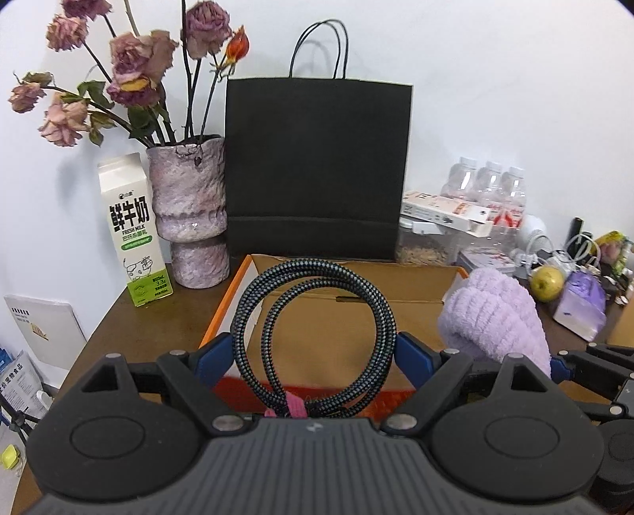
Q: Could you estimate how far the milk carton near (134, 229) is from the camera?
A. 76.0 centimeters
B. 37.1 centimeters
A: B.
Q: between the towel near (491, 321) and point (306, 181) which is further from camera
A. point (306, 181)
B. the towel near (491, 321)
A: A.
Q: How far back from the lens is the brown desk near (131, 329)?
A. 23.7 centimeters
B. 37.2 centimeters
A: B.
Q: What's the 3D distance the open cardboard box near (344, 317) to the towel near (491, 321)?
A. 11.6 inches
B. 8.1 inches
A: A.
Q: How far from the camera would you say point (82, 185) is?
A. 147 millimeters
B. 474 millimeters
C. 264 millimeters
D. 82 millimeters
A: B.
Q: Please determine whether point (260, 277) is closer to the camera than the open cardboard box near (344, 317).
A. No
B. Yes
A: B.
